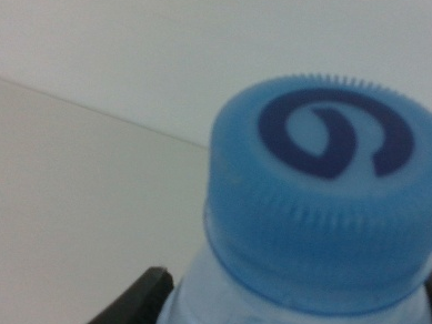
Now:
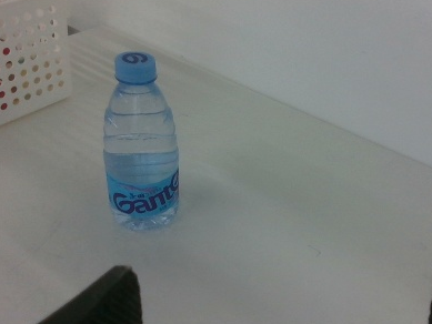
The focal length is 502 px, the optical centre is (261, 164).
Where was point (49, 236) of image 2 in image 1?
out of view
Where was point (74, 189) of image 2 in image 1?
out of view
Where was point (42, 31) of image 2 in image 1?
out of view
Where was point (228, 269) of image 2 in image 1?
out of view
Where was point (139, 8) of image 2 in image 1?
out of view
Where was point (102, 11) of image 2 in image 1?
out of view
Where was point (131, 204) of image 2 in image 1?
out of view
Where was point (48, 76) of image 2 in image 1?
out of view
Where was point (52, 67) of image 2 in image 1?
out of view
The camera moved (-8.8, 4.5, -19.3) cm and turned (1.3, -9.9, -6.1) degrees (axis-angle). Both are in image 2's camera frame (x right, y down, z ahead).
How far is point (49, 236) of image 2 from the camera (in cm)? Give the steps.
Same point in image 1: out of view, so can't triangulate
Depth ~ 46.1 cm
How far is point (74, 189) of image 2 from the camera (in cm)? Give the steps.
Same point in image 1: out of view, so can't triangulate
Depth ~ 51.5 cm
